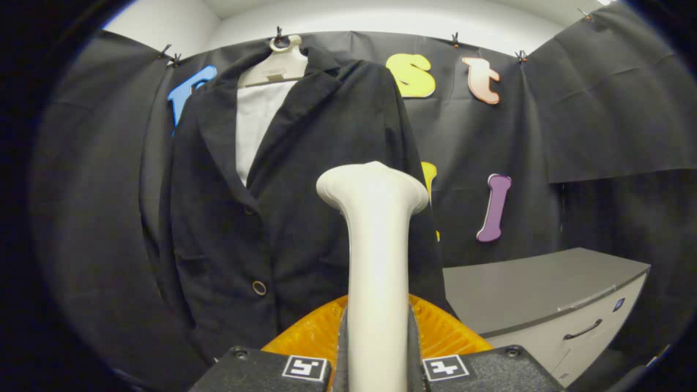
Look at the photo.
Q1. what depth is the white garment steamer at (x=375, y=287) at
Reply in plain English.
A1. Roughly 4.3 in.

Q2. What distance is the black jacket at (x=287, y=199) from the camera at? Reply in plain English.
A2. Approximately 12.0 in.

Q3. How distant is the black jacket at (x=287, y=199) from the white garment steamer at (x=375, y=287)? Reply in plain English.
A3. Close to 8.7 in.

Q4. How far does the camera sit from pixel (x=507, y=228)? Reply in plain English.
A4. Close to 31.9 in.

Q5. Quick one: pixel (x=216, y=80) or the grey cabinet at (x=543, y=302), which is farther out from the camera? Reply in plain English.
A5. Pixel (x=216, y=80) is further away.

